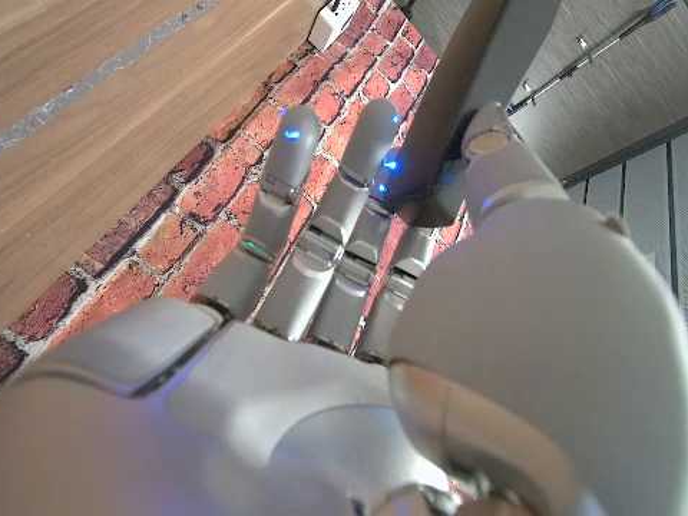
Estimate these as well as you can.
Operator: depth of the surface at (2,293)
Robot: The range from the camera to the surface at (2,293) is 35.9 cm.
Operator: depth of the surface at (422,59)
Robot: The range from the camera to the surface at (422,59) is 91.9 cm.
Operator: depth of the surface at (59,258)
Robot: The range from the camera to the surface at (59,258) is 41.8 cm.
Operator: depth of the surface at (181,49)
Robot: The range from the camera to the surface at (181,49) is 37.5 cm.
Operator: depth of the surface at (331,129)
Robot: The range from the camera to the surface at (331,129) is 70.6 cm.
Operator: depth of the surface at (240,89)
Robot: The range from the camera to the surface at (240,89) is 59.7 cm.
